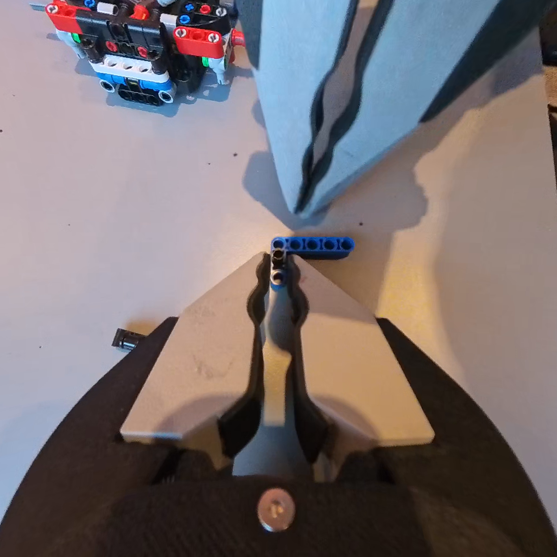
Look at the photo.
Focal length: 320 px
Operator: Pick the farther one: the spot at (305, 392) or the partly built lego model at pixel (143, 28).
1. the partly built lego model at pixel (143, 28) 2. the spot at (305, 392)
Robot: 1
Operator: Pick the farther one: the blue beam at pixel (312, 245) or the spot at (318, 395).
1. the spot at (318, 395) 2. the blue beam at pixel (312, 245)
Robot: 2
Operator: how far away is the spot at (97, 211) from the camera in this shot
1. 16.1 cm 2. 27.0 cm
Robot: 1
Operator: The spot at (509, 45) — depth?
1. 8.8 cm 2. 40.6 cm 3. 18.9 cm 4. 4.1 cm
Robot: 1
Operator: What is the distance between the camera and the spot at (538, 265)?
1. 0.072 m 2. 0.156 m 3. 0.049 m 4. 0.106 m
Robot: 2
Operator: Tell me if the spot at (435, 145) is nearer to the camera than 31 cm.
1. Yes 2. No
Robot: 1
